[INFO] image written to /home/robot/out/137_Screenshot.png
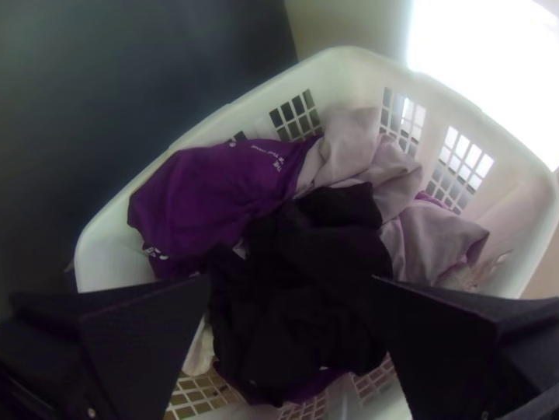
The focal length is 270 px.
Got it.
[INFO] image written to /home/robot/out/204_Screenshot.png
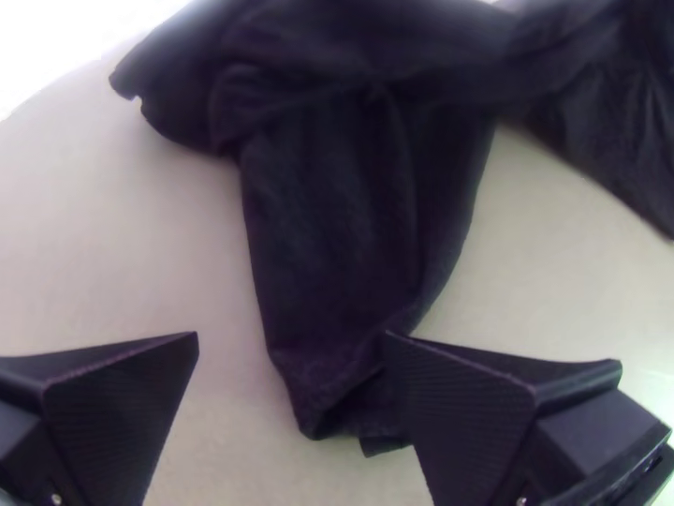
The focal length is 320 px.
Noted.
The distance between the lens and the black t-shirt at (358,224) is 136 millimeters.
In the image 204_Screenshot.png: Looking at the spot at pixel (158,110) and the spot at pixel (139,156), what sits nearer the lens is the spot at pixel (158,110).
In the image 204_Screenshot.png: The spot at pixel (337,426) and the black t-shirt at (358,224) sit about 83 millimeters from each other.
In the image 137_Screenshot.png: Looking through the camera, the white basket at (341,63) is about 380 millimeters away.
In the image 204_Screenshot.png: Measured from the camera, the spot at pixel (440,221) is 142 millimeters away.
